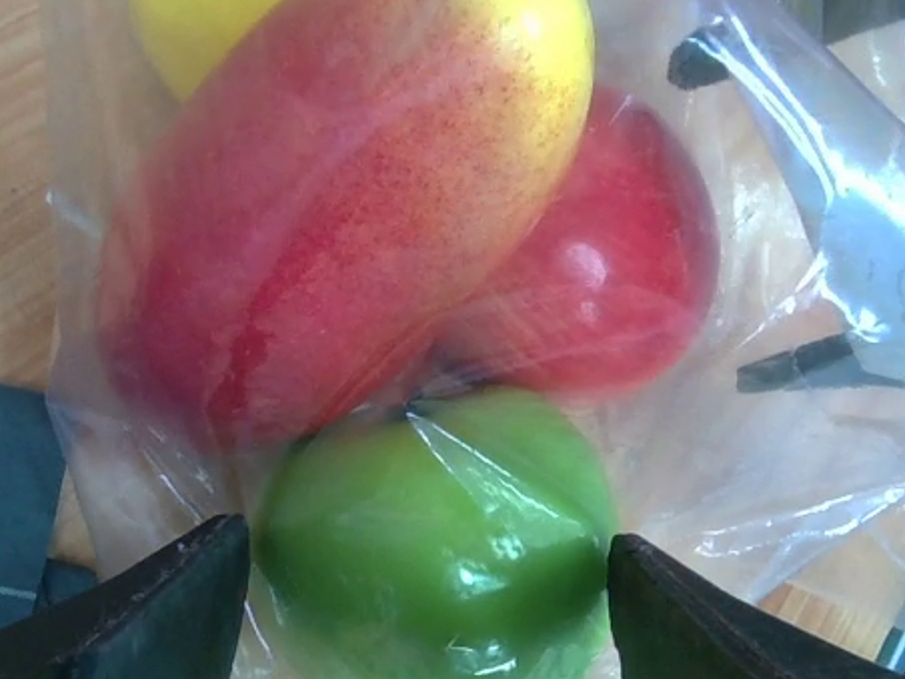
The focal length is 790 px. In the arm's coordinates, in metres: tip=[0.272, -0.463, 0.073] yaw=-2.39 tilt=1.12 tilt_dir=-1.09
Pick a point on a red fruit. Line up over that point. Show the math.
Red fruit: at (607, 259)
Where the gripper would land: (424, 543)
Gap right in the picture: about 0.017 m
Gap up in the picture: about 0.049 m
Picture right, in the arm's axes = (cos(yaw), sin(yaw)) = (cos(-2.39), sin(-2.39)) = (-0.731, -0.683)
Picture up, in the arm's axes = (-sin(yaw), cos(yaw)) = (0.683, -0.731)
Move = gap right * picture right + gap up * picture up = 0.017 * (-0.731, -0.683) + 0.049 * (0.683, -0.731) = (0.021, -0.047) m
Target = tip + move = (0.272, -0.463) + (0.021, -0.047) = (0.293, -0.510) m
Distance to move = sqrt(0.021^2 + (-0.047)^2) = 0.051 m
Lined up before the move (within 0.02 m)? 0.051 >= 0.02, so no
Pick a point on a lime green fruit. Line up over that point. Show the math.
Lime green fruit: at (437, 561)
Where the gripper would land: (424, 543)
Gap right in the picture: about -0.007 m
Gap up in the picture: about -0.004 m
Picture right, in the arm's axes = (cos(yaw), sin(yaw)) = (cos(-2.39), sin(-2.39)) = (-0.731, -0.683)
Picture up, in the arm's axes = (-sin(yaw), cos(yaw)) = (0.683, -0.731)
Move = gap right * picture right + gap up * picture up = -0.007 * (-0.731, -0.683) + (-0.004) * (0.683, -0.731) = (0.002, 0.008) m
Target = tip + move = (0.272, -0.463) + (0.002, 0.008) = (0.274, -0.455) m
Distance to move = sqrt(0.002^2 + 0.008^2) = 0.008 m
Lined up before the move (within 0.02 m)? 0.008 < 0.02, so yes
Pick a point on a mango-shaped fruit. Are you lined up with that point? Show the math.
Mango-shaped fruit: at (339, 199)
Where the gripper would land: (424, 543)
Gap right in the picture: about -0.032 m
Gap up in the picture: about 0.048 m
Picture right, in the arm's axes = (cos(yaw), sin(yaw)) = (cos(-2.39), sin(-2.39)) = (-0.731, -0.683)
Picture up, in the arm's axes = (-sin(yaw), cos(yaw)) = (0.683, -0.731)
Move = gap right * picture right + gap up * picture up = -0.032 * (-0.731, -0.683) + 0.048 * (0.683, -0.731) = (0.056, -0.013) m
Target = tip + move = (0.272, -0.463) + (0.056, -0.013) = (0.328, -0.476) m
Distance to move = sqrt(0.056^2 + (-0.013)^2) = 0.057 m
Lined up (within 0.02 m)? 0.057 >= 0.02, so no
